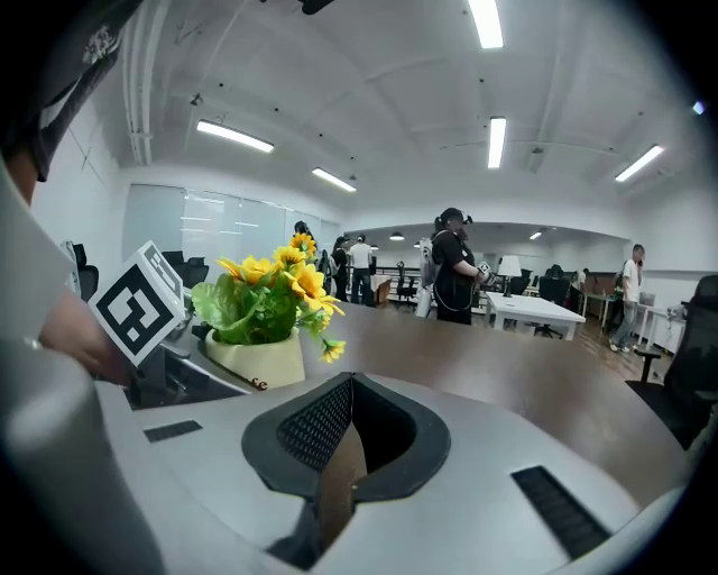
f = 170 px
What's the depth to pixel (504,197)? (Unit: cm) Roughly 282.9 centimeters from the viewpoint.
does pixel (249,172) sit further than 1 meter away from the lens Yes
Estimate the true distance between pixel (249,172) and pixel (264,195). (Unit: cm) My estimate is 56.7 centimeters.
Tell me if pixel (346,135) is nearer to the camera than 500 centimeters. Yes
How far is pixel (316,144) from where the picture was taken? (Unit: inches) That's 108.1 inches.
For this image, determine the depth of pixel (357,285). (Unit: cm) That's 322.9 centimeters.
